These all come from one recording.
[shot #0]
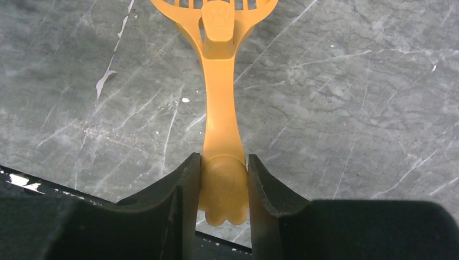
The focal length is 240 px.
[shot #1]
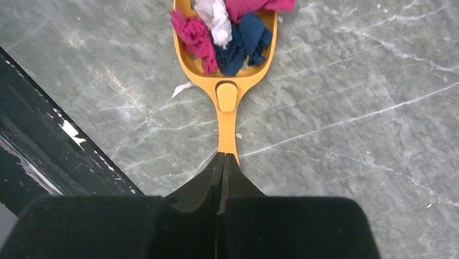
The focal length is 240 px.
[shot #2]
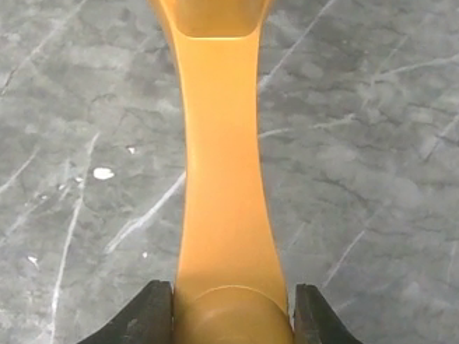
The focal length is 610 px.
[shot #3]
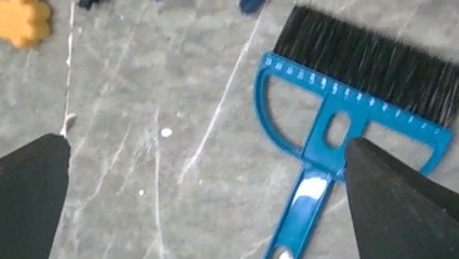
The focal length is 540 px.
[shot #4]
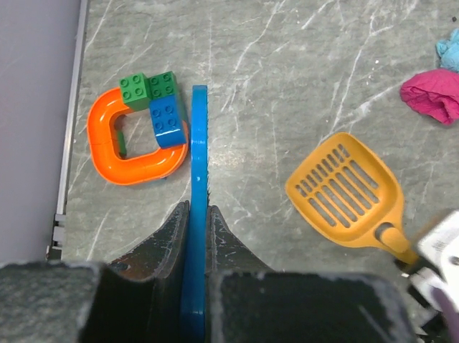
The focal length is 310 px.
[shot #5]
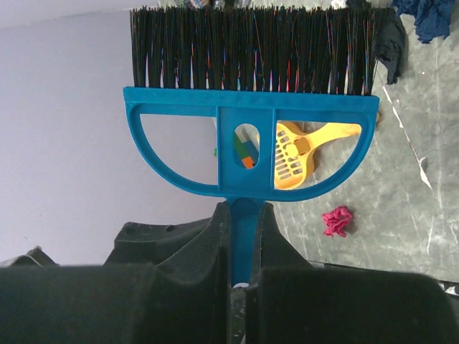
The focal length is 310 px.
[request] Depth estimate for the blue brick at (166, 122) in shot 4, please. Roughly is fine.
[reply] about 36 centimeters
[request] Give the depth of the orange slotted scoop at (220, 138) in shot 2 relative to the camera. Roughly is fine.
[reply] about 15 centimeters
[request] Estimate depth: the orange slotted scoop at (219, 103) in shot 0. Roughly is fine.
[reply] about 15 centimeters
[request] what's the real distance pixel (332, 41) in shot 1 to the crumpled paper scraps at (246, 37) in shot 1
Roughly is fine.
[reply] about 11 centimeters
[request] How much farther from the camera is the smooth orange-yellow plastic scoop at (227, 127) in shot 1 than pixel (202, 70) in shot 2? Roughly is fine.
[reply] 10 centimeters
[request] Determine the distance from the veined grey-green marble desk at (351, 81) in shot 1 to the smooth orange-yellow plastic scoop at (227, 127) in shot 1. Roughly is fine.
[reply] about 17 centimeters
